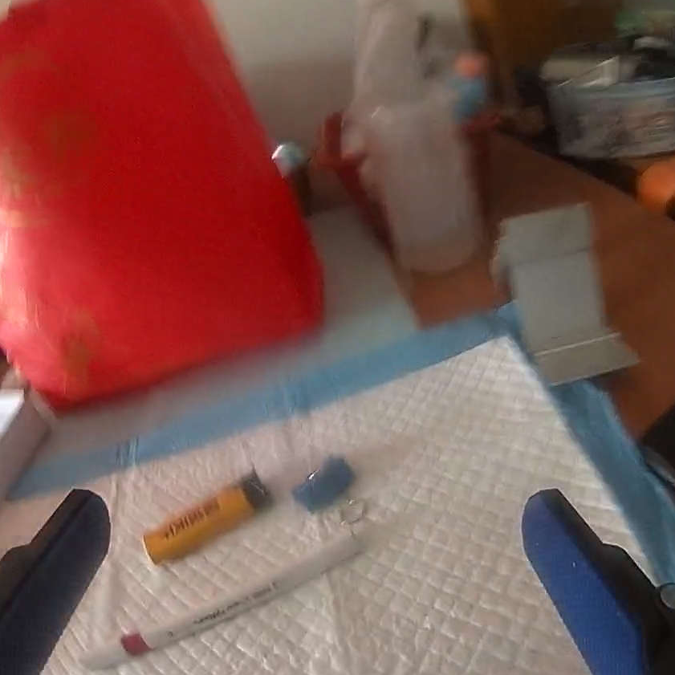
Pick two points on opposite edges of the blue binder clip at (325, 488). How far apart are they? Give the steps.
Actual span ≈ 3.4 cm
Endpoints: (304, 508), (351, 464)
Span in the image = √((351 - 304)² + (508 - 464)²) = 64 px
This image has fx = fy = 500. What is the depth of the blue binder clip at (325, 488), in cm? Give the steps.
Depth = focal length × actual span / span in the image = 500 × 3.4 / 64 = 26.6 cm
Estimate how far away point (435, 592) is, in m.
0.19
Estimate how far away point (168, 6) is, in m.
0.24
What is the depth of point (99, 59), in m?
0.23
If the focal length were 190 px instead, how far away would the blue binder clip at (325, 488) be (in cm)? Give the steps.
Depth = focal length × actual span / span in the image = 190 × 3.4 / 64 = 10.1 cm
